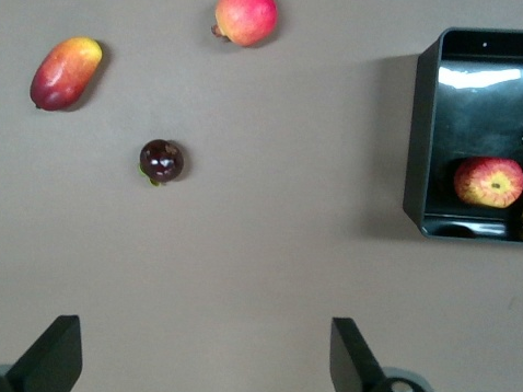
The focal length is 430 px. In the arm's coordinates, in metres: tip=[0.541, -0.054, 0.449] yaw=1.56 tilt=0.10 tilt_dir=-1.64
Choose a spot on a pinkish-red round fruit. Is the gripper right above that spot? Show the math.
Pinkish-red round fruit: pixel (246, 9)
Going straight down, the gripper lands at: (257, 195)
Offset right in the image ≈ -0.008 m
Offset up in the image ≈ 0.240 m
Image right, in the arm's axes = (cos(yaw), sin(yaw)) = (cos(1.56), sin(1.56)) = (0.011, 1.000)
Image up, in the arm's axes = (-sin(yaw), cos(yaw)) = (-1.000, 0.011)
Move = offset right × image right + offset up × image up = -0.008 × (0.011, 1.000) + 0.240 × (-1.000, 0.011) = (-0.240, -0.005) m
Target = tip + move = (0.541, -0.054) + (-0.240, -0.005) = (0.301, -0.059) m
Distance to move = √((-0.240)² + (-0.005)²) = 0.240 m
Lined up (within 0.02 m)? 0.240 ≥ 0.02, so no
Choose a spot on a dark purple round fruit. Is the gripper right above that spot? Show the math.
Dark purple round fruit: pixel (161, 162)
Going straight down, the gripper lands at: (257, 195)
Offset right in the image ≈ -0.127 m
Offset up in the image ≈ 0.052 m
Image right, in the arm's axes = (cos(yaw), sin(yaw)) = (cos(1.56), sin(1.56)) = (0.011, 1.000)
Image up, in the arm's axes = (-sin(yaw), cos(yaw)) = (-1.000, 0.011)
Move = offset right × image right + offset up × image up = -0.127 × (0.011, 1.000) + 0.052 × (-1.000, 0.011) = (-0.053, -0.126) m
Target = tip + move = (0.541, -0.054) + (-0.053, -0.126) = (0.488, -0.180) m
Distance to move = √((-0.053)² + (-0.126)²) = 0.137 m
Lined up (within 0.02 m)? 0.137 ≥ 0.02, so no
